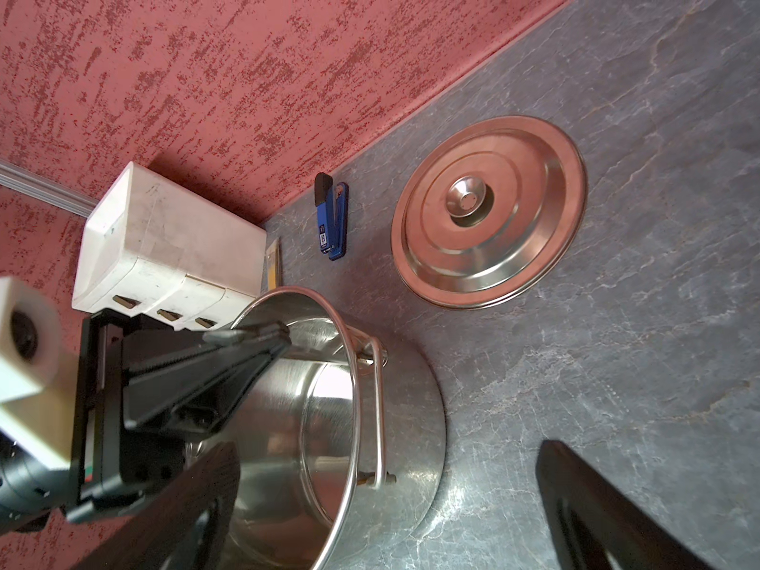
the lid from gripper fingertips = 361 millimeters
